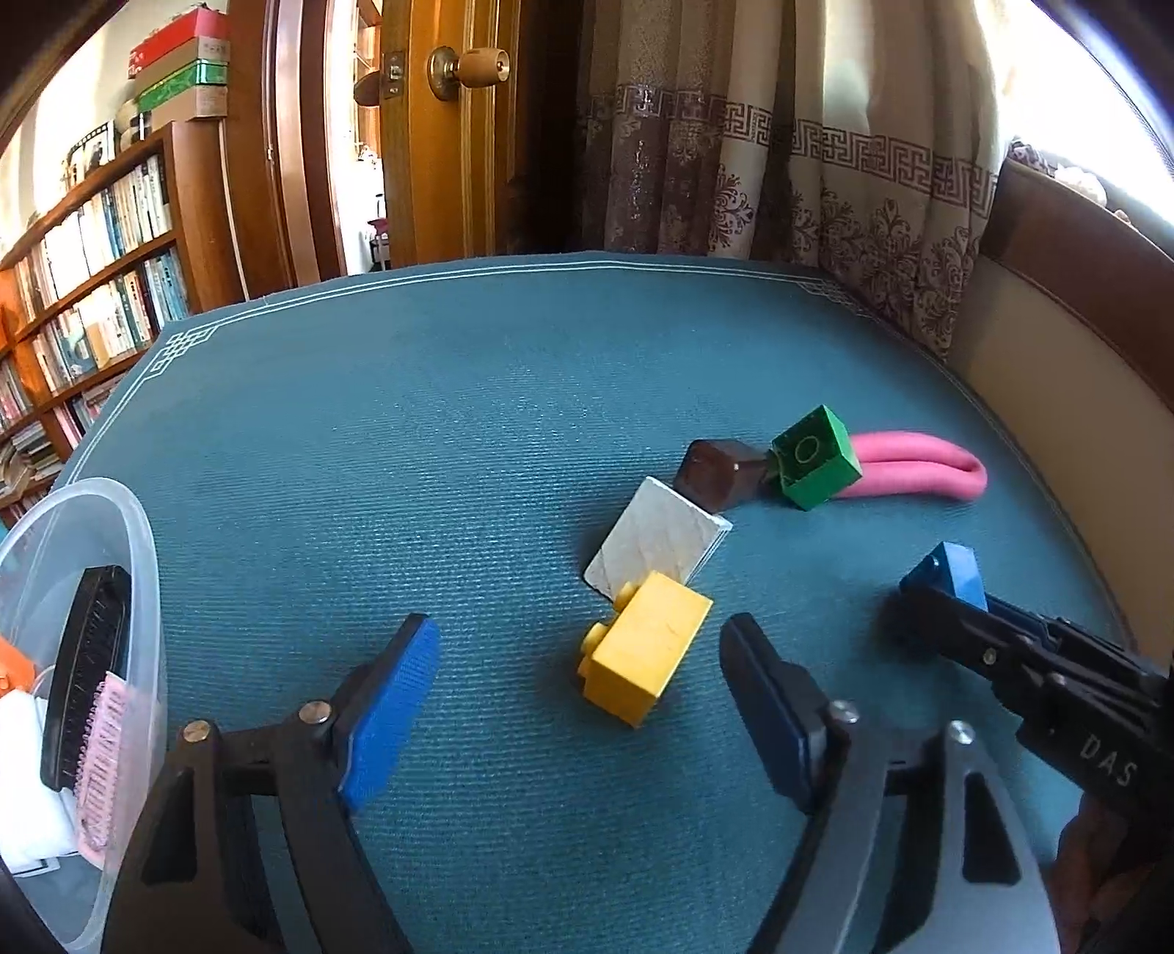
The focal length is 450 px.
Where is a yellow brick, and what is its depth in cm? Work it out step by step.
Location: (629, 667)
Edge pixels: (610, 627), (677, 666)
Size in the image = sqrt((677 - 610)^2 + (666 - 627)^2) = 78 px
Real size: about 1.9 cm
Distance from the camera = focal length * real size / size in the image = 450 * 1.9 / 78 = 11.0 cm
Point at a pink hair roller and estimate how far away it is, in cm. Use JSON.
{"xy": [899, 461], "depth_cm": 17.5}
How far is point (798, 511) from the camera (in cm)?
17.6
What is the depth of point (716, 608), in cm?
14.5
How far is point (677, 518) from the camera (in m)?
0.138
